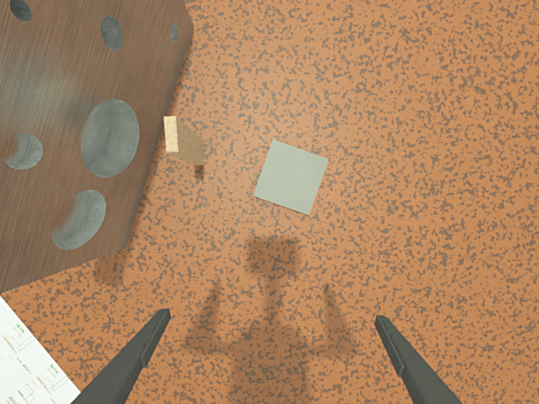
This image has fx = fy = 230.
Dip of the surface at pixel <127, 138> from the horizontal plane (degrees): 12°
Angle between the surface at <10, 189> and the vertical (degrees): 0°
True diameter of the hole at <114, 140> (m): 0.054 m
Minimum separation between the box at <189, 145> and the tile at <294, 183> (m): 0.053 m
